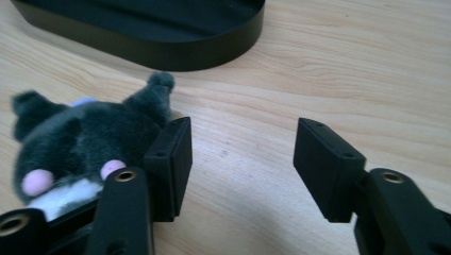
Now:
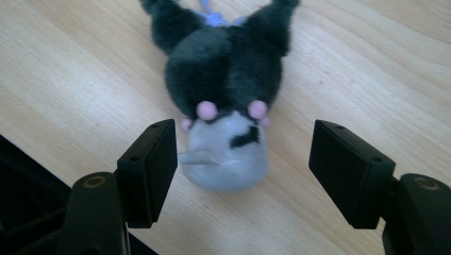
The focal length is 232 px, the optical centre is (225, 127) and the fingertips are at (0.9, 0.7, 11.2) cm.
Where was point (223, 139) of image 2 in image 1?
[48, 210]
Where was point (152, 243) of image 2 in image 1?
out of view
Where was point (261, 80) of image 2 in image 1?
[118, 139]
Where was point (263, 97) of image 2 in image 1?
[122, 157]
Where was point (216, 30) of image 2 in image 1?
[74, 106]
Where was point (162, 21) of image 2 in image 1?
[26, 116]
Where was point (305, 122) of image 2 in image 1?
[216, 200]
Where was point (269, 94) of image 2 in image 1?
[135, 156]
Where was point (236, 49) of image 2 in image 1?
[90, 114]
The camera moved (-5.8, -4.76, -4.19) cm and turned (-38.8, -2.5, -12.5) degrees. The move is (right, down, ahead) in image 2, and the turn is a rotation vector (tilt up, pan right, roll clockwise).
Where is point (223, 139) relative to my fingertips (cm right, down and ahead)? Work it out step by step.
Same point in image 1: (48, 210)
Lens distortion: small
Corrected for the turn = (48, 210) rotated by (38.8, 2.5, 12.5) degrees = (59, 6)
Parallax in x = 59 − 223 = -164 px
Pixels from centre = 59 − 225 = -166 px
Depth = (focal length × move right − pixels from centre × move ahead) ÷ parallax = (232 × (-5.8) − (-166) × (-4.19)) ÷ (-164) = (-1345.6 − 695.54) ÷ (-164) = -2041.14 ÷ (-164) = 12.4 cm
Right of the camera = (x − centre x) × depth ÷ focal length = (223 − 225) × 12.4 ÷ 232 = -0.1 cm
Down from the camera = (y − centre y) × depth ÷ focal length = (139 − 127) × 12.4 ÷ 232 = 0.6 cm
Offset = (right, down, depth) − fingertips = (-0.1, 0.6, 12.4) − (0.9, 0.7, 11.2) = (-1.0, -0.1, 1.2) cm
Would closing now pinch that exact spot? maybe
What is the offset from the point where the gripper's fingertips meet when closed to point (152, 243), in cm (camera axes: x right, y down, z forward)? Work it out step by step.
Same point in image 1: out of view, so can't triangulate
Depth by eye ≈ 17.8 cm
Right of the camera = (x − centre x) × depth ÷ focal length = (152 − 225) × 17.8 ÷ 232 = -5.6 cm
Down from the camera = (y − centre y) × depth ÷ focal length = (243 − 127) × 17.8 ÷ 232 = 8.9 cm
Offset = (right, down, depth) − fingertips = (-5.6, 8.9, 17.8) − (0.9, 0.7, 11.2) = (-6.5, 8.2, 6.6) cm
Would closing now pinch that exact spot? no
